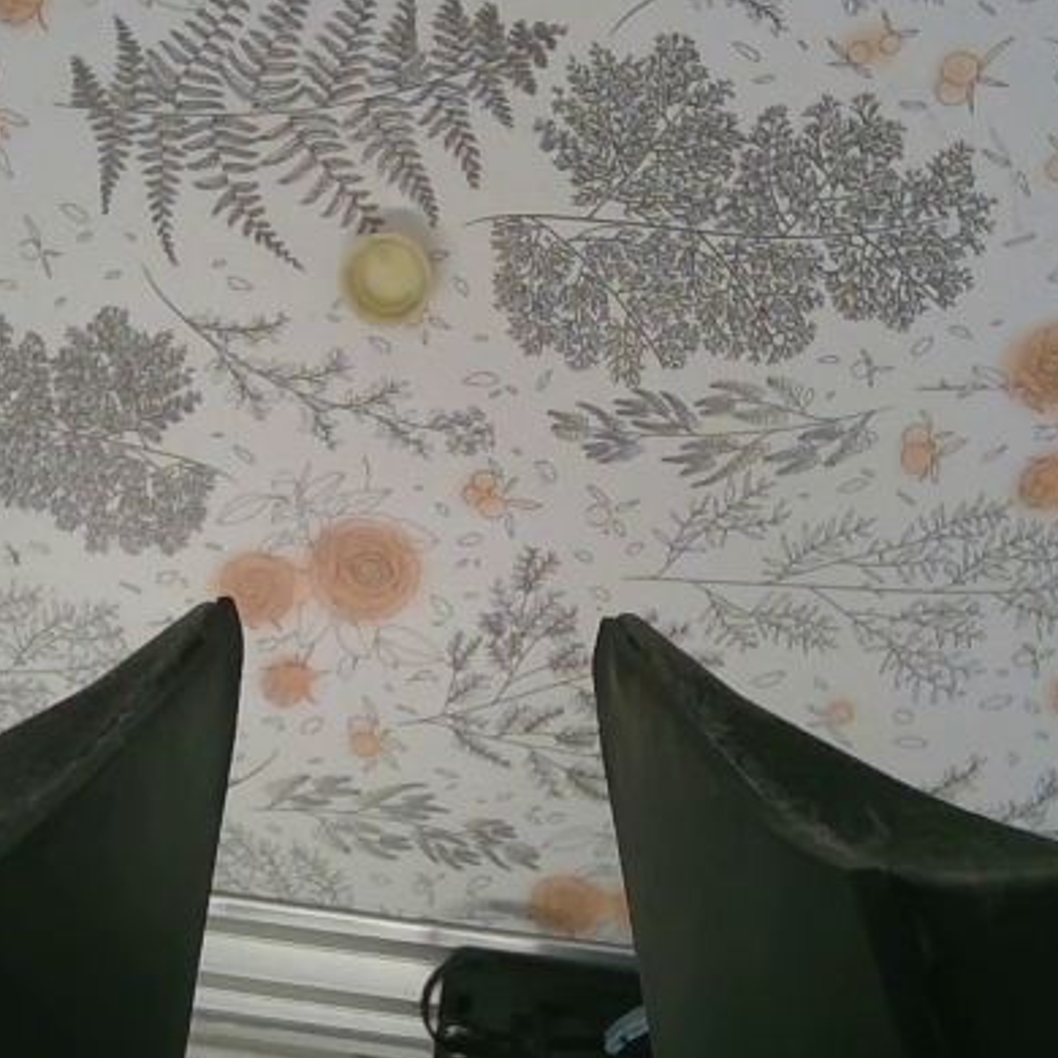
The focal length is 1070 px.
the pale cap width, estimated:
3.0 centimetres.
